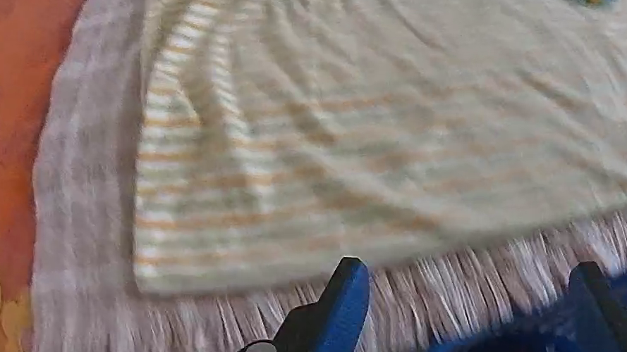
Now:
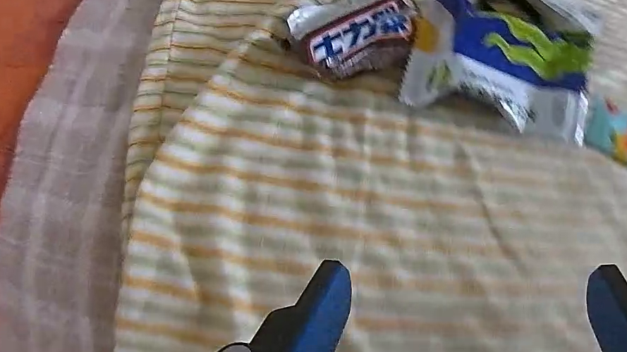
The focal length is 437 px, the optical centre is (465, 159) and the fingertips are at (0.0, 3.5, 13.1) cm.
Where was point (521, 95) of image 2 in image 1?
out of view
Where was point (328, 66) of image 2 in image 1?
out of view
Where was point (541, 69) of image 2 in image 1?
out of view
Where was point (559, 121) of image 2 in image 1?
out of view
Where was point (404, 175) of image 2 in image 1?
[341, 16]
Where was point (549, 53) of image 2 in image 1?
out of view
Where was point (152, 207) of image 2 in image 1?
[163, 75]
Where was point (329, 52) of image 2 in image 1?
out of view
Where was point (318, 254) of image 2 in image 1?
[286, 72]
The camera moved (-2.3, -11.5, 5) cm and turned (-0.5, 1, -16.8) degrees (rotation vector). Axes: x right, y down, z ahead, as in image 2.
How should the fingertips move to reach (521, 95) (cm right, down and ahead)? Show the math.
In image 1: out of view, so can't triangulate
Estimated depth ≈ 22.1 cm
Right of the camera = (x - centre x) * depth / focal length = (521 - 465) * 22.1 / 437 = 2.8 cm
Down from the camera = (y - centre y) * depth / focal length = (95 - 159) * 22.1 / 437 = -3.2 cm
From the fingertips = (right, down, depth) - fingertips = (2.8, -3.2, 22.1) - (0.0, 3.5, 13.1) = (2.8, -6.7, 9.0) cm
Would closing now pinch that exact spot? no
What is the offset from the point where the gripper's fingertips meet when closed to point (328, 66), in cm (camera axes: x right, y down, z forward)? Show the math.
In image 1: out of view, so can't triangulate
Estimated depth ≈ 19.2 cm
Right of the camera ≈ -6.4 cm
Down from the camera ≈ -4.3 cm
From the fingertips = (right, down, depth) - fingertips = (-6.4, -4.3, 19.2) - (0.0, 3.5, 13.1) = (-6.4, -7.8, 6.1) cm
Would closing now pinch that exact spot? no
